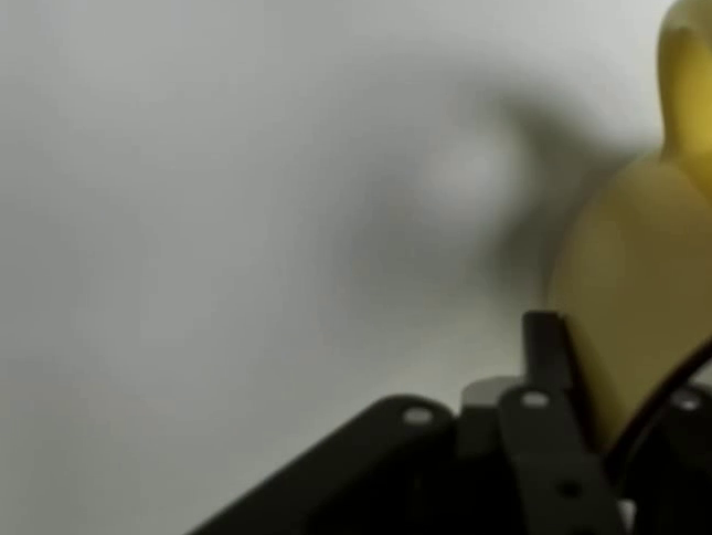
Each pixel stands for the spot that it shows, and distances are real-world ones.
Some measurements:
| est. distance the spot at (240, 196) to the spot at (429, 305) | 5 centimetres |
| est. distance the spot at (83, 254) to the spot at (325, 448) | 10 centimetres |
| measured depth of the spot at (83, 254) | 19 centimetres |
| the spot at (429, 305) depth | 19 centimetres |
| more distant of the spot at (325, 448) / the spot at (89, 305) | The spot at (89, 305) |
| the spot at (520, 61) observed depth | 18 centimetres |
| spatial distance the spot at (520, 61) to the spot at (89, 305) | 11 centimetres |
